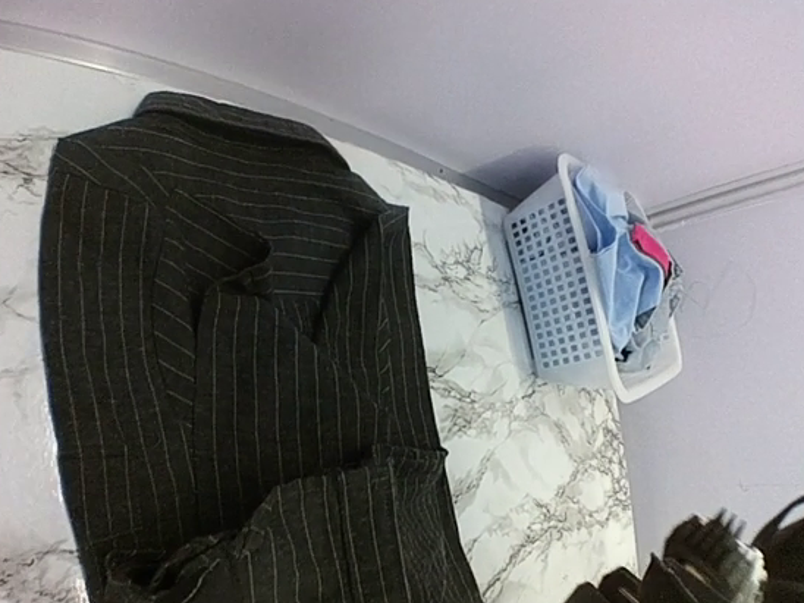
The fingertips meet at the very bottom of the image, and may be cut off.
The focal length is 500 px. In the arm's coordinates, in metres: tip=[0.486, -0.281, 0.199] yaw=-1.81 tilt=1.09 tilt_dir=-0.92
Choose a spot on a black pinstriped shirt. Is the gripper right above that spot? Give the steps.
Black pinstriped shirt: pixel (226, 383)
Spot straight below the gripper: (156, 531)
Offset right in the picture ≈ 0.034 m
Offset up in the picture ≈ 0.081 m
Picture right, in the arm's axes = (cos(yaw), sin(yaw)) = (cos(-1.81), sin(-1.81)) = (-0.237, -0.972)
Picture up, in the arm's axes = (-sin(yaw), cos(yaw)) = (0.972, -0.237)
Move = offset right × picture right + offset up × picture up = 0.034 × (-0.237, -0.972) + 0.081 × (0.972, -0.237) = (0.071, -0.052) m
New position = tip + move = (0.486, -0.281) + (0.071, -0.052) = (0.557, -0.333) m
Distance to move = √(0.071² + (-0.052)²) = 0.088 m
Lined up (within 0.02 m)? 0.088 ≥ 0.02, so no
